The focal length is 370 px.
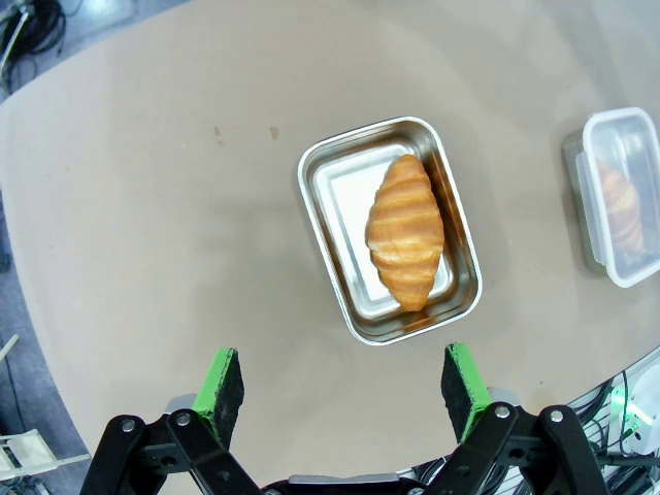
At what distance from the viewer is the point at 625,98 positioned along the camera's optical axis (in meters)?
0.353

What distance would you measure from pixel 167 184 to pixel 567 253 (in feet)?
1.466

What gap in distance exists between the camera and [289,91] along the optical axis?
34.7 centimetres

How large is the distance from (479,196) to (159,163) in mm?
332

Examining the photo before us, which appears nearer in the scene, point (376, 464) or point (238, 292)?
point (238, 292)

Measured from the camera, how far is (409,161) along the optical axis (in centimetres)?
33.5

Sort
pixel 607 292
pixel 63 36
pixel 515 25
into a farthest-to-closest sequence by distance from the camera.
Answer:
pixel 63 36
pixel 607 292
pixel 515 25

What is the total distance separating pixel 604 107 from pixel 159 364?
618 millimetres

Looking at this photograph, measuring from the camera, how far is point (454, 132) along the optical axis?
35.5cm

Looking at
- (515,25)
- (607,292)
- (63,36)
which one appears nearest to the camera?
(515,25)

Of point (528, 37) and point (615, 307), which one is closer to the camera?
point (528, 37)

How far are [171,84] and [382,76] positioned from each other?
219 millimetres

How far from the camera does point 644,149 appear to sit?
1.149 ft

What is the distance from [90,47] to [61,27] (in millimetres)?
1339

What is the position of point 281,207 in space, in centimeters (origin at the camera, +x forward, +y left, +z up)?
(36.0, 4.7, 4.4)

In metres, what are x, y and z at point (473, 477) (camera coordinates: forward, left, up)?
(0.067, -0.031, -0.049)

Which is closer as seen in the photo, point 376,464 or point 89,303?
point 89,303

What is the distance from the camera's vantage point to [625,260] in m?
0.370

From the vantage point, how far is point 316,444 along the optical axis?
0.390m

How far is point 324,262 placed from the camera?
367mm

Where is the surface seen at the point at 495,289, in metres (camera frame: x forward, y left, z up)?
(0.374, -0.178, -0.039)

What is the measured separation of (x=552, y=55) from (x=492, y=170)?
0.178 m

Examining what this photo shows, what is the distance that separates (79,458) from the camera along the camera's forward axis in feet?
4.094
